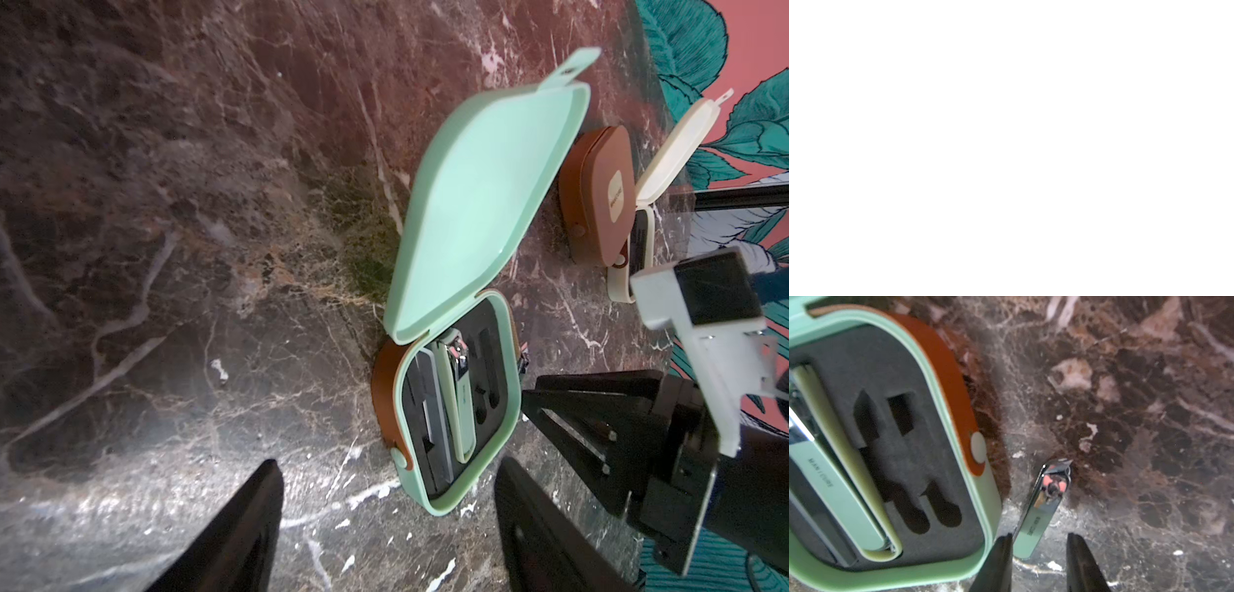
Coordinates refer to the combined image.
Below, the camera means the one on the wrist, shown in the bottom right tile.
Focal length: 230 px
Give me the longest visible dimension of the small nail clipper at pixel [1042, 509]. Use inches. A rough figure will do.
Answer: 2
